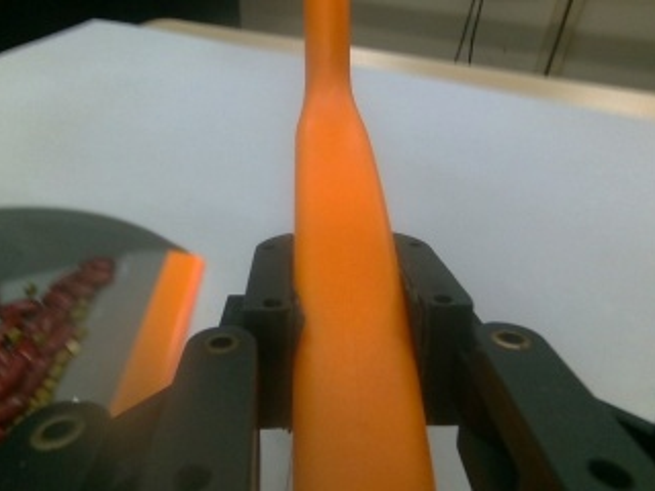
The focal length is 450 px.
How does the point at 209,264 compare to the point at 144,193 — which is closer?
the point at 209,264

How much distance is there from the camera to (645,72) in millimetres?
1210

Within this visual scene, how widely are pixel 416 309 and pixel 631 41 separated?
144.5 cm

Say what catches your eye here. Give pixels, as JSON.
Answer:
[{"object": "brush handle", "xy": [340, 154]}]

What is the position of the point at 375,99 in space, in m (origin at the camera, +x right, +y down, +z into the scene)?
(0.036, -0.111, 0.341)

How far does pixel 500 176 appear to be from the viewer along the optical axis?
263 millimetres

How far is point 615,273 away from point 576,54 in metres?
1.296

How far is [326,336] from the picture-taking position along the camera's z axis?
0.270ft

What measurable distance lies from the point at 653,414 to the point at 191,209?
21.4cm

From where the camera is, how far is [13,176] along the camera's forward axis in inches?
10.30

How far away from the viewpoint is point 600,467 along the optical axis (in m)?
0.049

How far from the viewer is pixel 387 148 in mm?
286

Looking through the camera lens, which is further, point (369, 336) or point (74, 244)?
point (74, 244)

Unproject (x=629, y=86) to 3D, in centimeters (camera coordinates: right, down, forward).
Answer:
(81.1, -42.8, 124.5)

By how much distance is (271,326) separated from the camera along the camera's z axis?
3.06 inches

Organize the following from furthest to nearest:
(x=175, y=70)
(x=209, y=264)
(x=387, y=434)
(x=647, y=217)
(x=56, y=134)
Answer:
(x=175, y=70)
(x=56, y=134)
(x=647, y=217)
(x=209, y=264)
(x=387, y=434)

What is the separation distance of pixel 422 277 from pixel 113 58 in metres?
0.441

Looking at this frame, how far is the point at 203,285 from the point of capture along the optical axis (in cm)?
19.6
